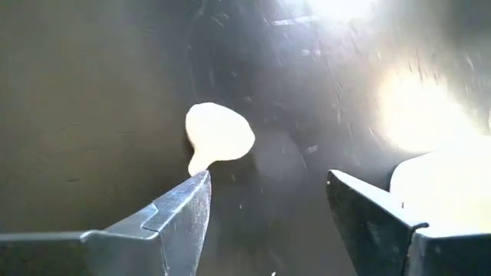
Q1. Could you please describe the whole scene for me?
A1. A gripper with two dark jaws is open above a dark, shiny surface with some scratches and bright glare. A small, pale, rounded object with a narrow end lies near the left jaw. Another white object is partly in view at the right edge.

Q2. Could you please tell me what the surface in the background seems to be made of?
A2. It seems to be a smooth, glossy material, possibly metal or plastic, though I can't tell which.

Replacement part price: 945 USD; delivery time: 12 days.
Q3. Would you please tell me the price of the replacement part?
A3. The replacement part costs 945 USD.

Q4. In this image, is the object near x=219, y=136 narrower than 0.02 m?
A4. no

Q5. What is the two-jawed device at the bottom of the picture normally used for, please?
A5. It is normally used for grasping and holding objects.

